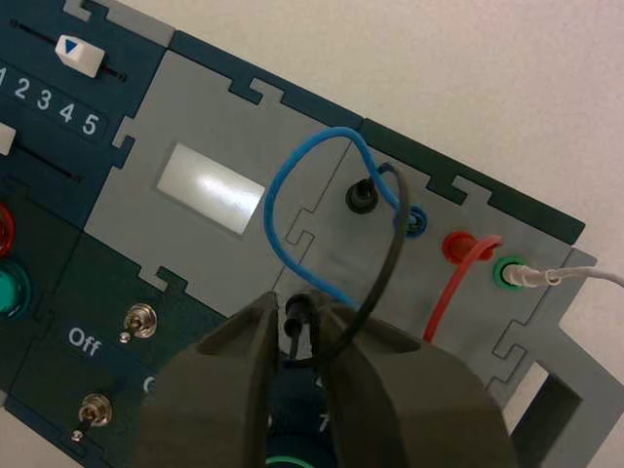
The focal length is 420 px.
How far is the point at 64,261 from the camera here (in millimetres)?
200

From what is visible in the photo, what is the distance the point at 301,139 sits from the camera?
18.6 cm

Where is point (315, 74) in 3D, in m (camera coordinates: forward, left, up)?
(0.274, -0.002, 0.105)

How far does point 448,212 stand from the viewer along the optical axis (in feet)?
0.59

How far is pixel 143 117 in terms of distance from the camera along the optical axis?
0.19 m

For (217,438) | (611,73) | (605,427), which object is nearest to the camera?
(217,438)

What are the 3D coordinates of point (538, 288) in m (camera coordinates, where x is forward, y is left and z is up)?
(0.177, -0.091, -0.022)

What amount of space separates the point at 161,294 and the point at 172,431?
0.14m

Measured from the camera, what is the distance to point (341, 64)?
272 millimetres

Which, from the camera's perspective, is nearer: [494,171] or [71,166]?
[71,166]

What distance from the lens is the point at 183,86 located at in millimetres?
191

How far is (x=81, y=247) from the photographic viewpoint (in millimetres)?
199

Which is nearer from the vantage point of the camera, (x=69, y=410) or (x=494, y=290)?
(x=494, y=290)

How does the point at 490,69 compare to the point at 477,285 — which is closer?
the point at 477,285

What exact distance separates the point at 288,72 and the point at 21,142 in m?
0.17

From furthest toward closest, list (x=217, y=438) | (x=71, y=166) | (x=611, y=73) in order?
(x=611, y=73), (x=71, y=166), (x=217, y=438)

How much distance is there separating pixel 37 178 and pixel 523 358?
0.24 metres

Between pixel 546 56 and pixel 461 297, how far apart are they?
173mm

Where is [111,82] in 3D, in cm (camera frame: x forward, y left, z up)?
(19.5, 9.9, 7.5)

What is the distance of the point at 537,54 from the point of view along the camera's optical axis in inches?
10.25

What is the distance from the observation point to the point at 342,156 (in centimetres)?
18.5

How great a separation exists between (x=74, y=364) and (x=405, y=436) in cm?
19.3

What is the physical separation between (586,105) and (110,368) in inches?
11.97
